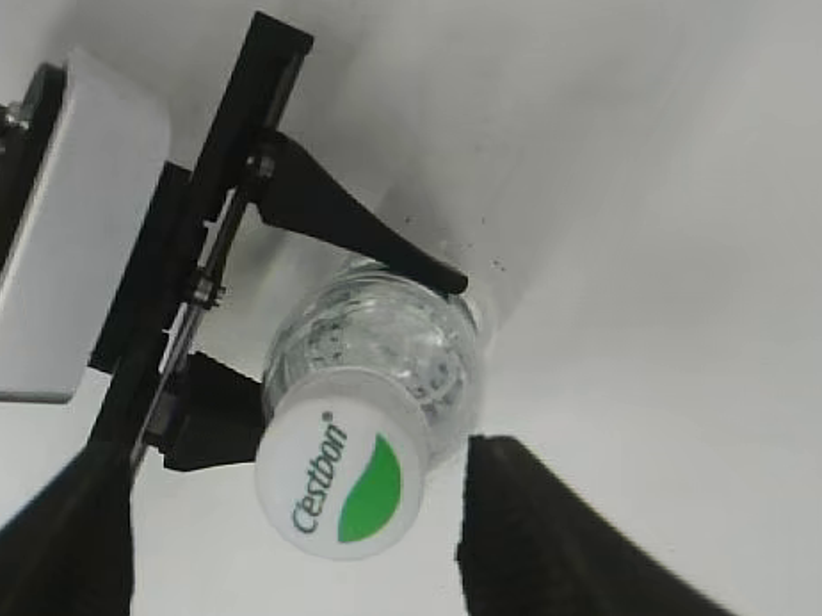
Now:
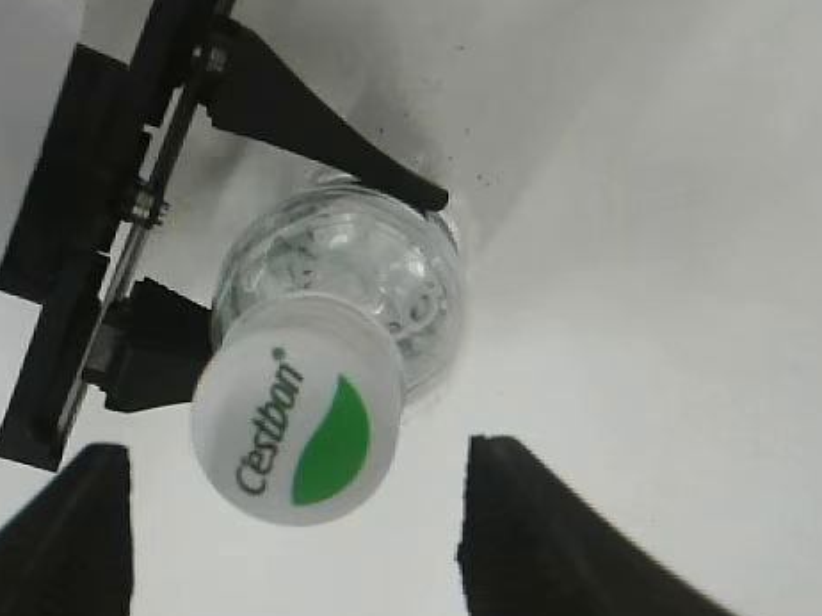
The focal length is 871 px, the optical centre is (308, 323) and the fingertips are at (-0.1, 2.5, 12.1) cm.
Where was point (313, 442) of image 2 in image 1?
[356, 489]
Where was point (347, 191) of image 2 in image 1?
[377, 278]
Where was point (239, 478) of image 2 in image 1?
[294, 519]
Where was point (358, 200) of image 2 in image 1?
[387, 286]
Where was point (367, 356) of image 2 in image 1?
[399, 419]
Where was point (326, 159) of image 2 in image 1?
[358, 248]
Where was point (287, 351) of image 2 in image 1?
[333, 414]
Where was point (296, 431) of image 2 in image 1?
[341, 480]
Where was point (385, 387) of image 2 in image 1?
[414, 444]
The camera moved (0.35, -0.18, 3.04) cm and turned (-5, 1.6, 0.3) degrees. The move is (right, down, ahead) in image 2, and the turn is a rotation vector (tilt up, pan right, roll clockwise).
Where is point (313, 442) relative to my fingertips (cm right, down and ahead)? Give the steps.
Match in image 1: (356, 489)
Lens distortion: small
With the camera's turn undone = (356, 489) rotated by (5, -1.6, -0.3) degrees = (332, 411)
Disparity in y = 411 - 442 = -31 px
Pixels from centre = 411 - 323 = 88 px
Depth = (focal length * move down - pixels from centre * move ahead) / disparity = (871 * (-0.18) - 88 * 3.04) / (-31) = (-156.78 - 267.52) / (-31) = -424.3 / (-31) = 13.7 cm
Right of the camera = (x - centre x) * depth / focal length = (313 - 308) * 13.7 / 871 = 0.1 cm
Down from the camera = (y - centre y) * depth / focal length = (442 - 323) * 13.7 / 871 = 1.9 cm
From the fingertips = (right, down, depth) - fingertips = (0.1, 1.9, 13.7) - (-0.1, 2.5, 12.1) = (0.2, -0.6, 1.6) cm
Between the fingers? no
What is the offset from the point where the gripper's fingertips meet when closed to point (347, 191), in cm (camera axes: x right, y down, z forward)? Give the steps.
Match in image 1: (377, 278)
Lens distortion: small
With the camera's turn undone = (377, 278) rotated by (5, -1.6, -0.3) degrees = (353, 201)
Disparity in y = 201 - 191 = 10 px
Pixels from centre = 201 - 323 = -122 px
Depth = (focal length * move down - pixels from centre * move ahead) / disparity = (871 * (-0.18) - (-122) * 3.04) / 10 = (-156.78 - (-370.88)) / 10 = 214.1 / 10 = 21.4 cm
Right of the camera = (x - centre x) * depth / focal length = (347 - 308) * 21.4 / 871 = 1.0 cm
Down from the camera = (y - centre y) * depth / focal length = (191 - 323) * 21.4 / 871 = -3.2 cm
From the fingertips = (right, down, depth) - fingertips = (1.0, -3.2, 21.4) - (-0.1, 2.5, 12.1) = (1.1, -5.7, 9.3) cm
Between the fingers? no
